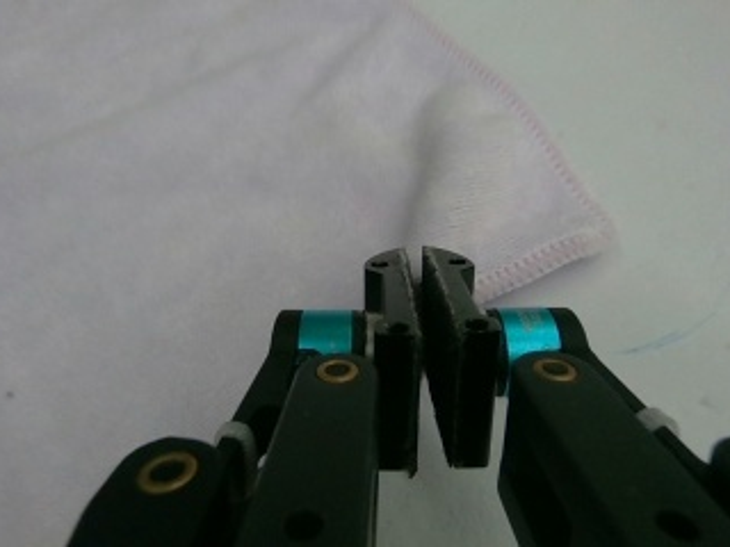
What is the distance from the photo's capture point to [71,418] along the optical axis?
0.396 ft

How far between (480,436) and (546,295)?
0.048 meters

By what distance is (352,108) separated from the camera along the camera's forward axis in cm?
16.1

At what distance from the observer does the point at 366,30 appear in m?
0.179

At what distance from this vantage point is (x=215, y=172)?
15.4cm

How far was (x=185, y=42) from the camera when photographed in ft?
0.609

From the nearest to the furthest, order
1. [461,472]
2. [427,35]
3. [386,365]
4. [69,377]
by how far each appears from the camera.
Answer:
1. [386,365]
2. [461,472]
3. [69,377]
4. [427,35]

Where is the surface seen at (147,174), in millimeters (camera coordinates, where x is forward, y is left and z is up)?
(156, 69, 31)

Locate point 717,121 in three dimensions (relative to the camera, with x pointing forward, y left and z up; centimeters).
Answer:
(14.7, -10.5, 4.5)

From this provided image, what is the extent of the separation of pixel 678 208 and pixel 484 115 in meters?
0.060

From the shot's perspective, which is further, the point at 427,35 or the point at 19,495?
the point at 427,35

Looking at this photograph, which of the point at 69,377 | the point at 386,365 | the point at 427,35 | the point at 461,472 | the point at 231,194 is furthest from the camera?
the point at 427,35

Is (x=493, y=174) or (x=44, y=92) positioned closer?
(x=493, y=174)

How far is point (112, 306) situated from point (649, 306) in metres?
0.139

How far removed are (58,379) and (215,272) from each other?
0.157 feet

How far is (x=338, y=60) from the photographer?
17.3 centimetres

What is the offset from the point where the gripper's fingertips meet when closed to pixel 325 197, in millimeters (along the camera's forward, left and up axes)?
(33, 20, 29)

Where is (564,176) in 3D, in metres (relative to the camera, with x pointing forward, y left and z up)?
(0.140, -0.056, 0.027)

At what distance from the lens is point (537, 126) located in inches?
5.83

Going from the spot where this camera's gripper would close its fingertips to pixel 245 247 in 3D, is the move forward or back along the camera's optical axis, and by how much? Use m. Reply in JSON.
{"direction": "forward", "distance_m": 0.027}

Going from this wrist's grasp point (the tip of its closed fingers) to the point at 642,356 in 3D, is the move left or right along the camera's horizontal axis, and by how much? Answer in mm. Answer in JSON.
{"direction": "right", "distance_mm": 57}

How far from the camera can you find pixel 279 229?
141mm

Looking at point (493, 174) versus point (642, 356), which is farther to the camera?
point (493, 174)

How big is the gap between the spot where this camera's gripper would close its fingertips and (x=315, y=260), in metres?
0.033

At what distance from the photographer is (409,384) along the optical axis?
8.0 centimetres

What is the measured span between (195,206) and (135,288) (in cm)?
3.0

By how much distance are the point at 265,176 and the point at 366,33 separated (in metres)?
0.071
